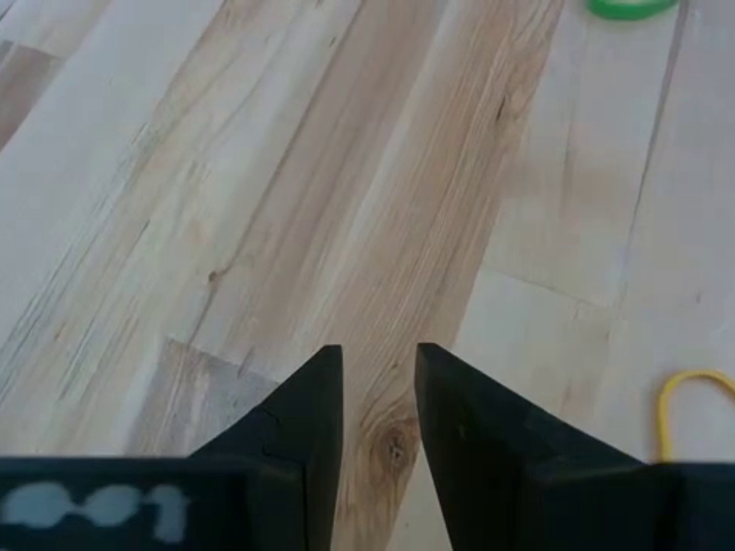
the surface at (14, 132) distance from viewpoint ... 176 millimeters
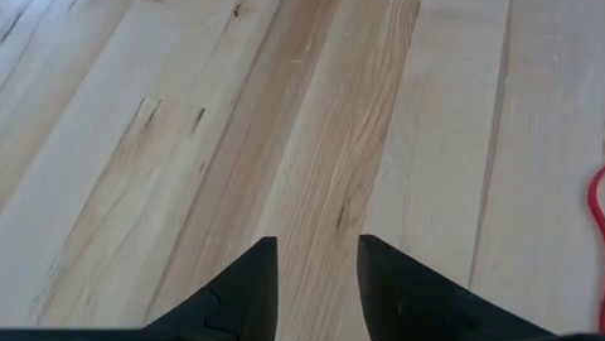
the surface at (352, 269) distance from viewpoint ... 164 millimeters
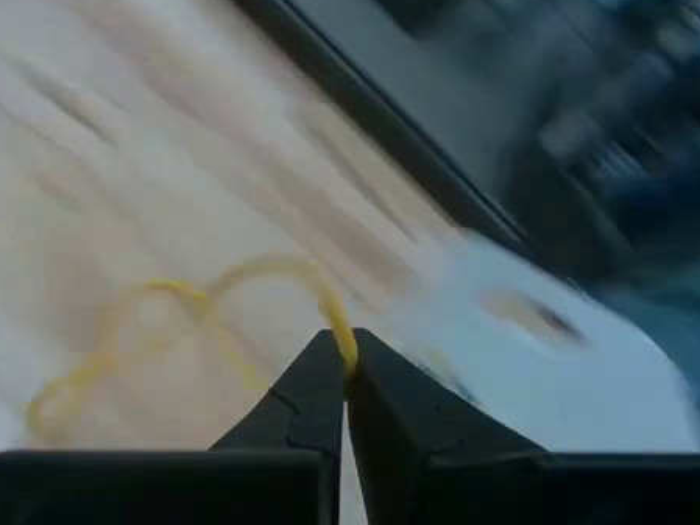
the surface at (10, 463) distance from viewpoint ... 33 millimeters
